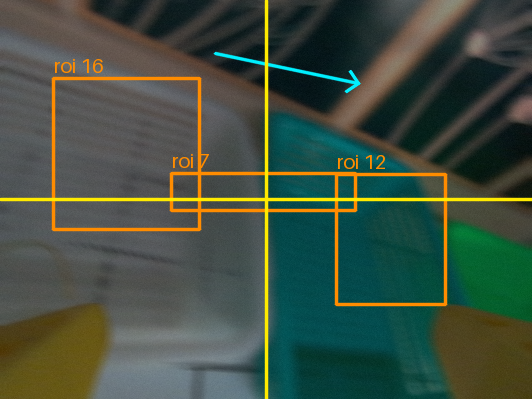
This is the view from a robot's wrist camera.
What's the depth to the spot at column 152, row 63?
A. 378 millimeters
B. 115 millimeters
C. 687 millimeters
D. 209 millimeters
A
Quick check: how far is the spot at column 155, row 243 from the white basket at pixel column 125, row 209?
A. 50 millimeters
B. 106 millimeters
A
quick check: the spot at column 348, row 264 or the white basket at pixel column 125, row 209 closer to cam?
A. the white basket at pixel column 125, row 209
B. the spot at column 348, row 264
A
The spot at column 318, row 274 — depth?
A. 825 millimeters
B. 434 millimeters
B
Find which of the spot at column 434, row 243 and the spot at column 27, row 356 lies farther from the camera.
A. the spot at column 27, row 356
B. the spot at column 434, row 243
B
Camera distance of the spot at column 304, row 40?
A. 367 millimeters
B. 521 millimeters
A
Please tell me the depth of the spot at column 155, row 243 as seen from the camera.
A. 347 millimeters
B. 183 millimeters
A
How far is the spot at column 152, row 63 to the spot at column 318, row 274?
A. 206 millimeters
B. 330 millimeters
B
